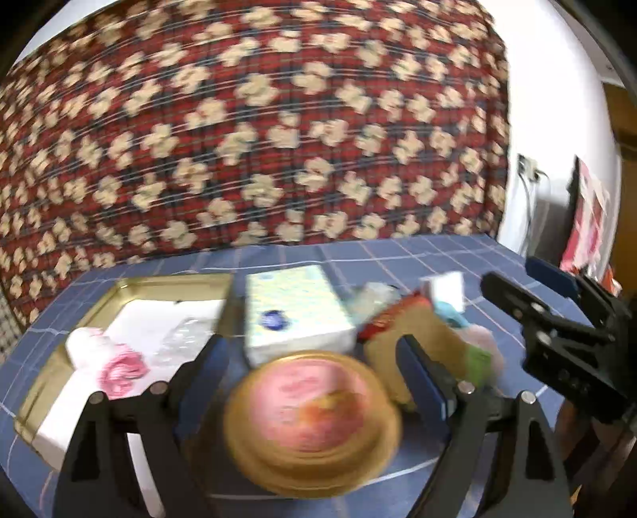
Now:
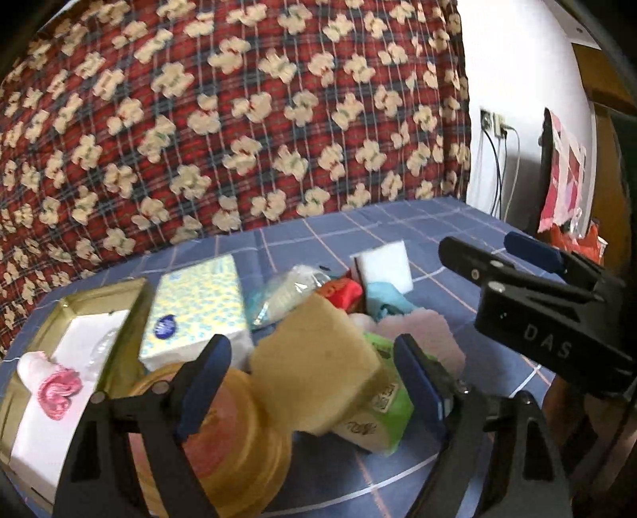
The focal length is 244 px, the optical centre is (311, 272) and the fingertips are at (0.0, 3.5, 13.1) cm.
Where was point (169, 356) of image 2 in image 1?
[276, 347]
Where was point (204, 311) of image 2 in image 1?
[312, 311]
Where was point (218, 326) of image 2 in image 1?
[331, 324]
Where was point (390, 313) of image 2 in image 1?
[453, 326]
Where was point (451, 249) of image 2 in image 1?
[493, 285]
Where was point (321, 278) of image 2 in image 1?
[394, 295]
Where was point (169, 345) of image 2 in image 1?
[279, 337]
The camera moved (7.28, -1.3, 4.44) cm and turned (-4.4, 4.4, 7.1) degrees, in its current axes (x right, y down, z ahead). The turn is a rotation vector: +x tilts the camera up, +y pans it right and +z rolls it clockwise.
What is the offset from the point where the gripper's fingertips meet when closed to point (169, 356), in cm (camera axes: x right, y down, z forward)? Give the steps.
Match in image 1: (276, 347)
Lens distortion: too large to triangulate
Depth by eye ~ 15.3 cm
Right of the camera ~ -10.7 cm
Down from the camera ~ 6.3 cm
Offset = (right, down, depth) - fingertips = (-10.7, 6.3, 15.3) - (0.0, 3.5, 13.1) = (-10.7, 2.8, 2.2) cm
If I closed now, would that point be between the fingertips? no
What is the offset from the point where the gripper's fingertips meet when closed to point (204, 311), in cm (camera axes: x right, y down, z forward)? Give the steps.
Match in image 1: (312, 311)
Lens distortion: too large to triangulate
Depth by eye ~ 18.1 cm
Right of the camera ~ -8.6 cm
Down from the camera ~ 3.2 cm
Offset = (right, down, depth) - fingertips = (-8.6, 3.2, 18.1) - (0.0, 3.5, 13.1) = (-8.6, -0.3, 5.0) cm
If I closed now, would that point be between the fingertips? no
